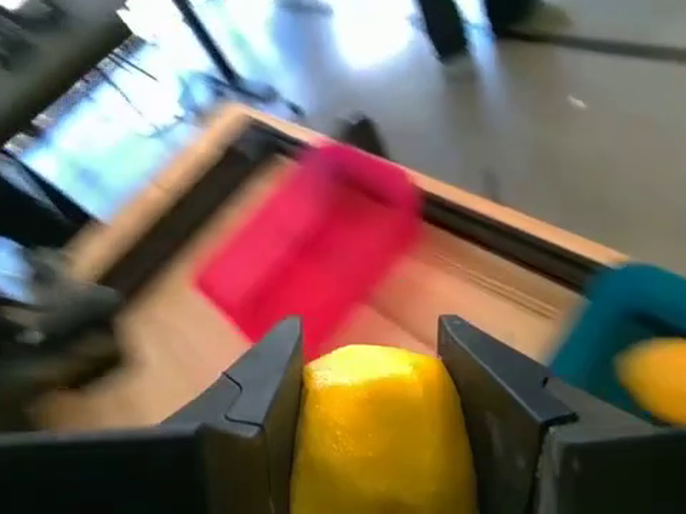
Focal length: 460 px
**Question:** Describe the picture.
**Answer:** A dark gripper holds a shiny yellow object above a wooden surface with a pink container and a teal container on it.

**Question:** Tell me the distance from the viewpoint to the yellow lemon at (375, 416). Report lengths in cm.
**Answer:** Around 7.8 cm

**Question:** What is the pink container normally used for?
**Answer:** holding things

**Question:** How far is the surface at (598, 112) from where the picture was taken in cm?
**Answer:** Around 154.4 cm

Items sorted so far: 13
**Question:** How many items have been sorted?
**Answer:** 13 items

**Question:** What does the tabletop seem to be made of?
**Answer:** wood

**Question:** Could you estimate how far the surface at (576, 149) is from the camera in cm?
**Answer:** Around 149.3 cm

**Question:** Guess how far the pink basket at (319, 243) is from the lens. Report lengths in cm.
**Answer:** Around 46.4 cm

